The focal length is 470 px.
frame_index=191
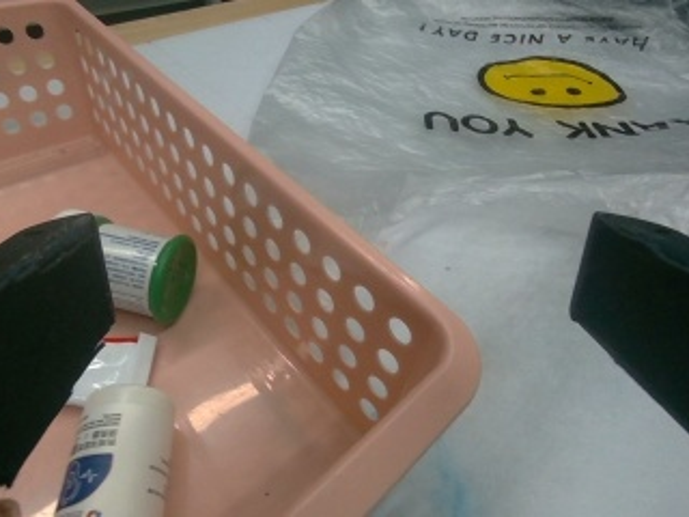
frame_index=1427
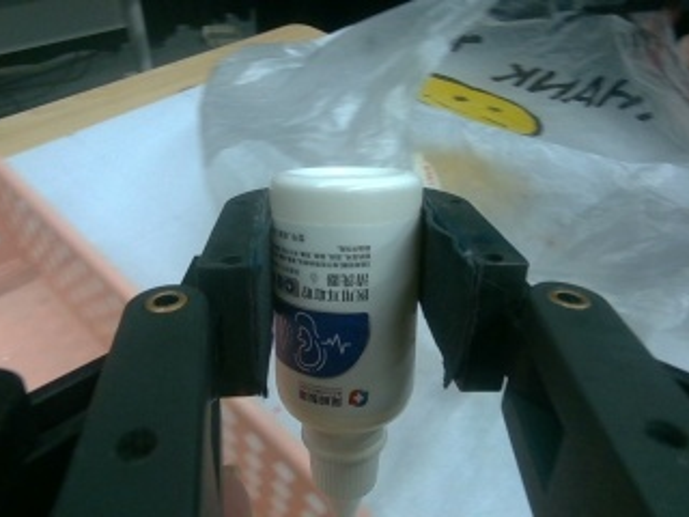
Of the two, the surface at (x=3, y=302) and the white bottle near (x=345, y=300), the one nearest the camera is the white bottle near (x=345, y=300).
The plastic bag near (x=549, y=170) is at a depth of 17.0 in.
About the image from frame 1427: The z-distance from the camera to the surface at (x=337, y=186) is 3.4 in.
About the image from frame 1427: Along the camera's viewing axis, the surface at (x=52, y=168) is 14.2 in out.
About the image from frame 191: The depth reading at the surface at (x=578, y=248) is 10.7 in.
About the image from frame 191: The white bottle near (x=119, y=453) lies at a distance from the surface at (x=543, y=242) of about 9.3 in.
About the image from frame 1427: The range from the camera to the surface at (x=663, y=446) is 2.0 in.
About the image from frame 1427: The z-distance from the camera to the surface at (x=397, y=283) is 3.6 in.
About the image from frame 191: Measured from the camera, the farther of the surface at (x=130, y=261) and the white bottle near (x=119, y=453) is the surface at (x=130, y=261).
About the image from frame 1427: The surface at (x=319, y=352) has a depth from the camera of 3.6 in.
